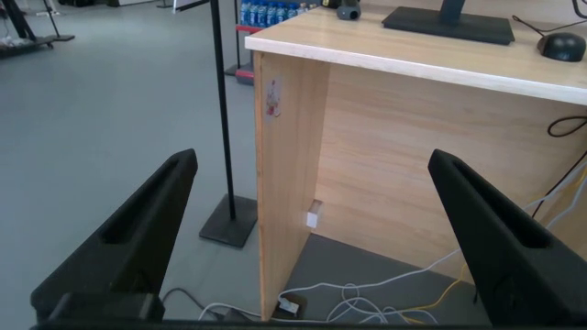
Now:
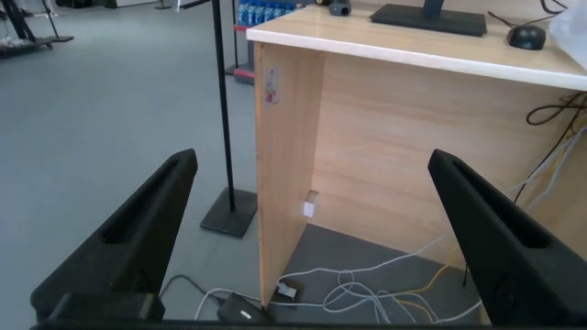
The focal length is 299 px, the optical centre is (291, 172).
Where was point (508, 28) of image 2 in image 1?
[538, 36]
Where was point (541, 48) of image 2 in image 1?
[580, 59]
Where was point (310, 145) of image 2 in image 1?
[314, 154]
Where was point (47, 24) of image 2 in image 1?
[48, 23]
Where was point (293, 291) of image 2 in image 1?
[296, 306]
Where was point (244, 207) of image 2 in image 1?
[245, 215]
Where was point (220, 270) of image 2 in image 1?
[219, 283]
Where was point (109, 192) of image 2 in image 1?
[107, 199]
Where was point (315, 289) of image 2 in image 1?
[318, 304]
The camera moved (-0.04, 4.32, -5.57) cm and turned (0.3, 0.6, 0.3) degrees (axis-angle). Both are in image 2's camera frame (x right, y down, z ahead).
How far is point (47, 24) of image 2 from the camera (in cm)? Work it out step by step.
Same point in image 1: (48, 23)
Lens distortion: small
Corrected for the turn = (48, 23) rotated by (-0.3, -0.6, -0.3) degrees = (43, 25)
Shift in x = 43 - 47 = -4 px, too small to triangulate
Depth by eye: about 380.1 cm
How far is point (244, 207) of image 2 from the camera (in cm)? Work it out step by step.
Same point in image 1: (245, 215)
Lens distortion: small
Corrected for the turn = (245, 215) rotated by (-0.3, -0.6, -0.3) degrees = (242, 217)
Shift in y = 217 - 207 = 10 px
Pixels from centre = 217 - 172 = 45 px
Depth = (focal length * move down - pixels from centre * move ahead) / shift = (299 * 4.32 - 45 * (-5.57)) / 10 = (1291.68 - (-250.65)) / 10 = 1542.33 / 10 = 154.2 cm
